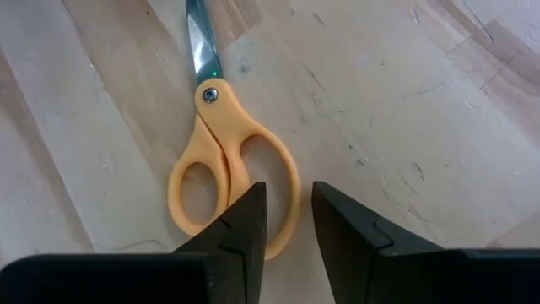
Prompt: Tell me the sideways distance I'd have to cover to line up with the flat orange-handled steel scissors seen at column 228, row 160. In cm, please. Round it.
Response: left 3 cm

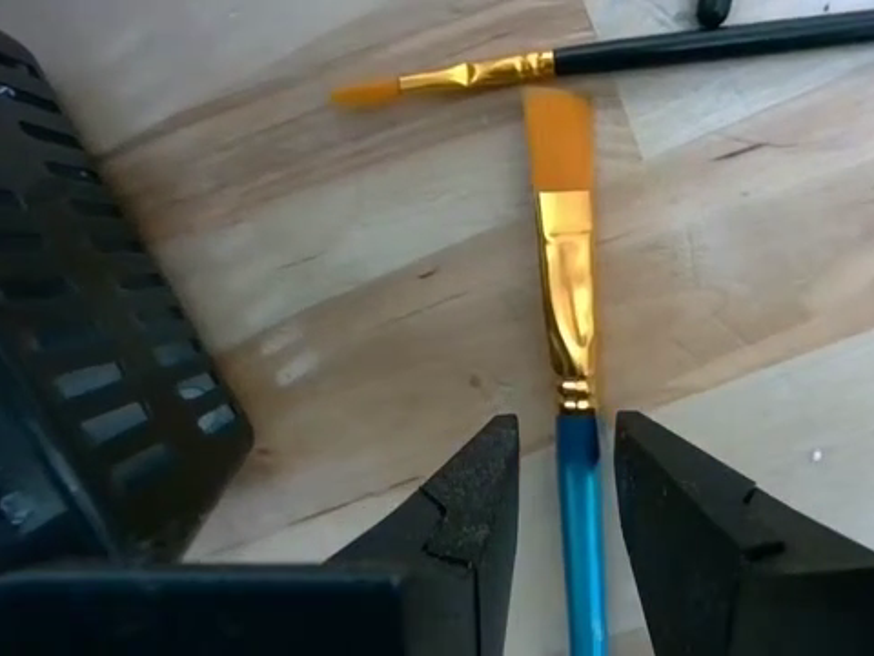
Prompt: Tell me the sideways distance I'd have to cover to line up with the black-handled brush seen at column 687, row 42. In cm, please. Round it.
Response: right 2 cm

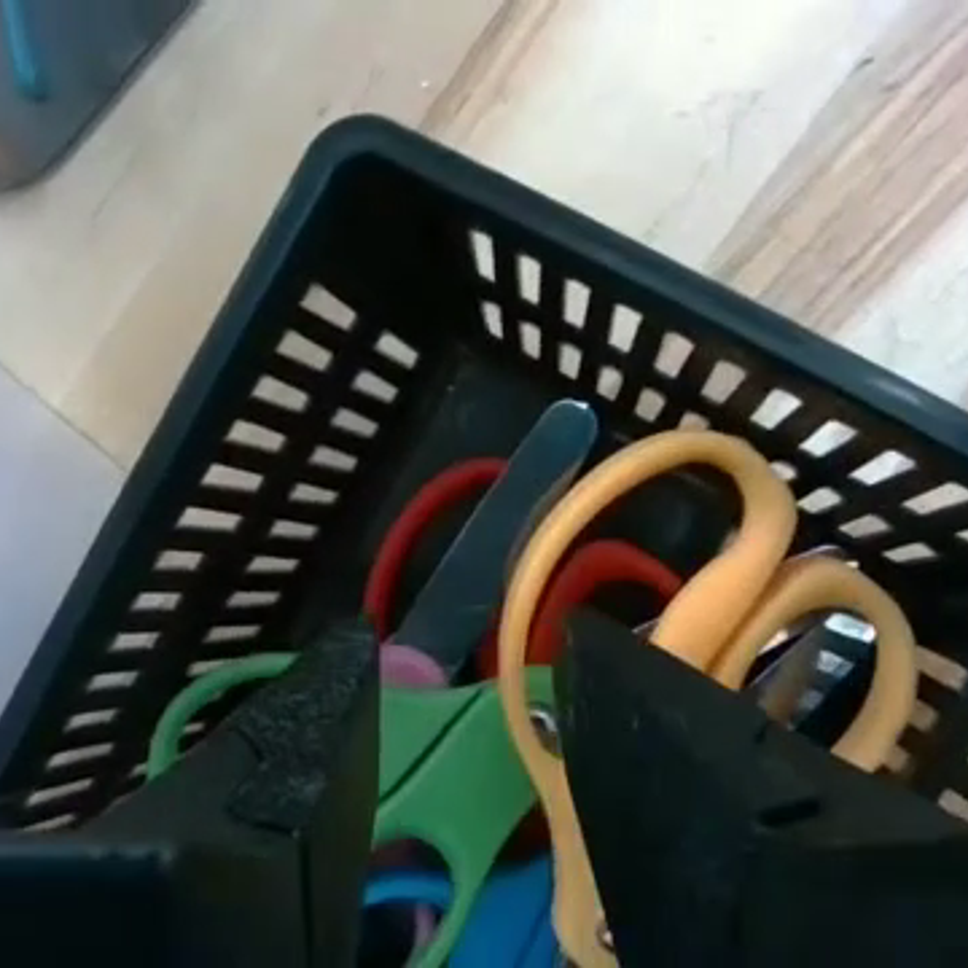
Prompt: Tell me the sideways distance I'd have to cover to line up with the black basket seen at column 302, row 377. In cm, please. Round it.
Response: left 2 cm

